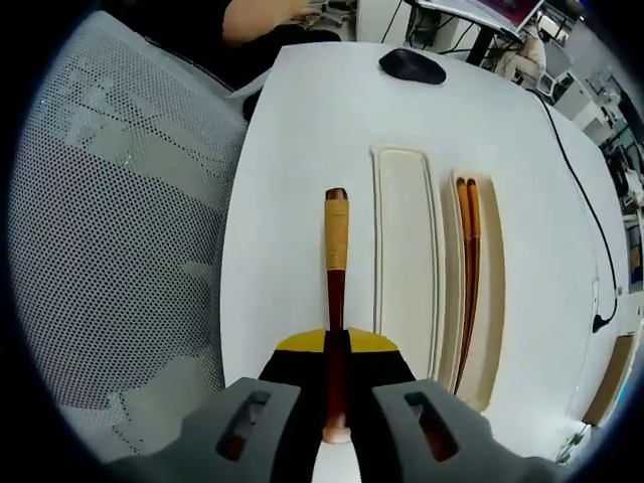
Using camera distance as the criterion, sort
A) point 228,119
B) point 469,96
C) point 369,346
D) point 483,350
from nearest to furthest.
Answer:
point 369,346 → point 483,350 → point 228,119 → point 469,96

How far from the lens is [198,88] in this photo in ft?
0.467

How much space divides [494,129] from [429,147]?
13.8cm

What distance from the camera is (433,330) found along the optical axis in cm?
15.3

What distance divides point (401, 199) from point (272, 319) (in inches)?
6.01

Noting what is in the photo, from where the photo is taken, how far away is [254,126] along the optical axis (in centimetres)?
21.2

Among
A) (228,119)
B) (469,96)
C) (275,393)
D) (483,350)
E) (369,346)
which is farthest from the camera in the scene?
(469,96)

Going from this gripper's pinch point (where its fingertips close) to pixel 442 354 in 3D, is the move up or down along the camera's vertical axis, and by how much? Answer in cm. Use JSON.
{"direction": "down", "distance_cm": 4.9}

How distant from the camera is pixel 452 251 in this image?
0.547 ft

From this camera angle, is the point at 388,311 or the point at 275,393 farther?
the point at 388,311

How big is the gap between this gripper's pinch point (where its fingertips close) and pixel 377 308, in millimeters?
41

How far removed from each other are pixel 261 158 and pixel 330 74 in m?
0.162

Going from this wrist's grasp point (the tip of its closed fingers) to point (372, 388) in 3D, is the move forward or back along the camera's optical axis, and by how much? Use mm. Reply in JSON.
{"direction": "back", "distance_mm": 70}

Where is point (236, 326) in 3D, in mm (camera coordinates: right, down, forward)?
(-84, 80, 160)

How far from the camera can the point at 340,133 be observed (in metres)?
0.203

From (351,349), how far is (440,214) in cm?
14.7

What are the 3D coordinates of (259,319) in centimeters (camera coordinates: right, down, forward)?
(-6.2, 7.1, 16.1)

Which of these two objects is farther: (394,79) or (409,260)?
(394,79)

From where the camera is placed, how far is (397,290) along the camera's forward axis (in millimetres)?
163

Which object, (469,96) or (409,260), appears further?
(469,96)

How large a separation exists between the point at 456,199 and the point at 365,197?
0.288 feet

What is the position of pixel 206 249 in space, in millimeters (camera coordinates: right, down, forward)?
(-125, 14, 184)

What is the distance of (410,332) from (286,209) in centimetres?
15.0

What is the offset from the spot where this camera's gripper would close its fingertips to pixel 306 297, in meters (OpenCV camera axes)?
(-0.033, -0.005, 0.037)

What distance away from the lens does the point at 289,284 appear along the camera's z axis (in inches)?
6.62

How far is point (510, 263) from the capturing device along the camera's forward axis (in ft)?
0.537

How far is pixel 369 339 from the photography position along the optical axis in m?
0.091
